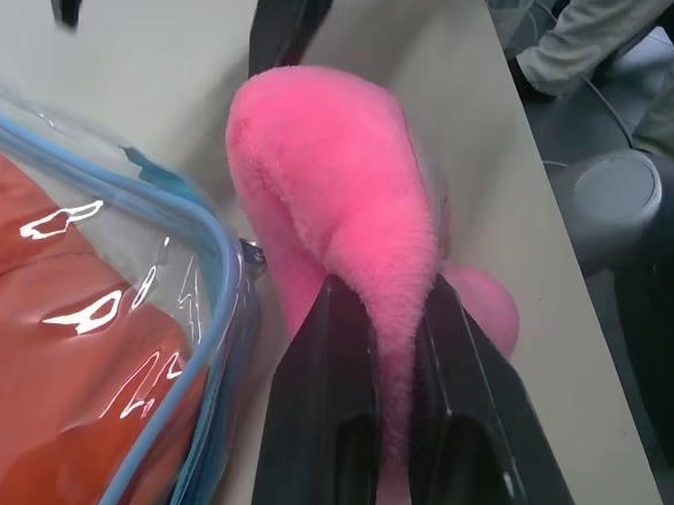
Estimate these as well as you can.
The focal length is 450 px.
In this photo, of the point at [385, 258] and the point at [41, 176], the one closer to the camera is the point at [385, 258].
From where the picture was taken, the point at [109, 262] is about 165 millimetres away.
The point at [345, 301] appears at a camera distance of 69 millimetres.
